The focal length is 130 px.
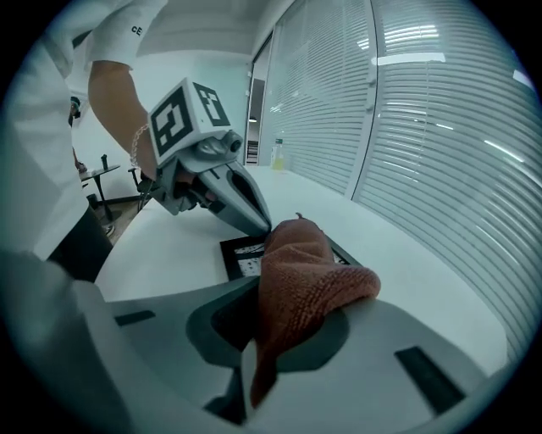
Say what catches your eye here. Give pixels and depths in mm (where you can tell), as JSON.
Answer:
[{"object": "small yellow-capped bottle", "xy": [277, 156], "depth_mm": 706}, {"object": "cloth", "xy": [301, 280]}]

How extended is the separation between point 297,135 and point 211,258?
31.92 inches

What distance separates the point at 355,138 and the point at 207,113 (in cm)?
52.1

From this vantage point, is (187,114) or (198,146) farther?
(198,146)

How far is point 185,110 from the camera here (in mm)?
85

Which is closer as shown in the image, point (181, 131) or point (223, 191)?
point (181, 131)

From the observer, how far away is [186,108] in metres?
0.09

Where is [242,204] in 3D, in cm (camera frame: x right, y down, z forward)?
(-3.4, -1.1, 14.7)

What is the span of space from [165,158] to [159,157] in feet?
0.03

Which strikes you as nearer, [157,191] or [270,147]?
[157,191]

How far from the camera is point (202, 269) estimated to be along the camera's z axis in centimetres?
13.9

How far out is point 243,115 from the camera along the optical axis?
63.96 inches

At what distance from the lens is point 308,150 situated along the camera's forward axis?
64.8 cm

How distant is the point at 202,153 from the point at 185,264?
0.448 feet

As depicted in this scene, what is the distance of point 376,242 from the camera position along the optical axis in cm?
22.0

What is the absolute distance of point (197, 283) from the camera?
0.402 feet

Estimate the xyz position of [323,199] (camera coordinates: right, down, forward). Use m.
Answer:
(0.163, -0.047, 0.385)

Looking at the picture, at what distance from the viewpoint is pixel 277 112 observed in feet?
2.78
